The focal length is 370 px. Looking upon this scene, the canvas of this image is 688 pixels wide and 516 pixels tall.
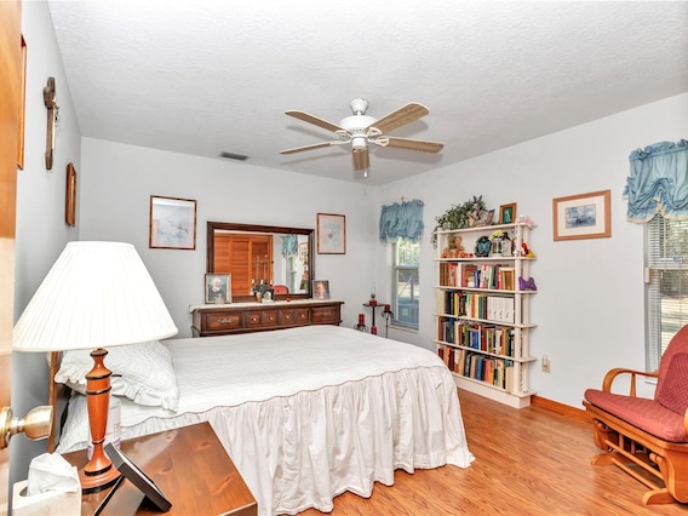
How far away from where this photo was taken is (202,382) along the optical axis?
1936mm

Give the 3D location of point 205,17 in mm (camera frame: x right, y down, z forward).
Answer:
(-684, -1188, 1850)

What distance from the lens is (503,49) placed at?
2.08 m

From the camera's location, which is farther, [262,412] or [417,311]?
[417,311]

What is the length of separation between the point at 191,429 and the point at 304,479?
0.83 metres

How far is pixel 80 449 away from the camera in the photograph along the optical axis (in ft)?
4.62

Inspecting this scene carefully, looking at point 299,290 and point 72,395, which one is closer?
point 72,395

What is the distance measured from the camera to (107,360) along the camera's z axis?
1603 mm

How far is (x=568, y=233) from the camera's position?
131 inches

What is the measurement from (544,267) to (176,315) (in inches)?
148

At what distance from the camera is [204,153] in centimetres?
403

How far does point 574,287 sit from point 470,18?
2489mm

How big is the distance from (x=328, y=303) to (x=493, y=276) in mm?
1899

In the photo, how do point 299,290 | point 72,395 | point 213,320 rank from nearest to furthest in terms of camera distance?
point 72,395
point 213,320
point 299,290

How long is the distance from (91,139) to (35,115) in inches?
95.8

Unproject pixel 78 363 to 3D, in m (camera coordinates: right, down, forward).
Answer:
(-1.02, 0.41, 1.45)

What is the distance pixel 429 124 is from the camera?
3.13m

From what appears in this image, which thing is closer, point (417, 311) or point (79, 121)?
point (79, 121)

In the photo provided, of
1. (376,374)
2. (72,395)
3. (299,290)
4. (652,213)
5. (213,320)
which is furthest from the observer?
(299,290)

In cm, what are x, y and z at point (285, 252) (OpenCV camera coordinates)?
(-74, -7, 468)

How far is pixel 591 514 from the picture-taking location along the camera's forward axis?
6.43 feet

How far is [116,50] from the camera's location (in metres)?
2.14

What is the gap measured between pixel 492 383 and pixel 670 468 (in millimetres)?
1774
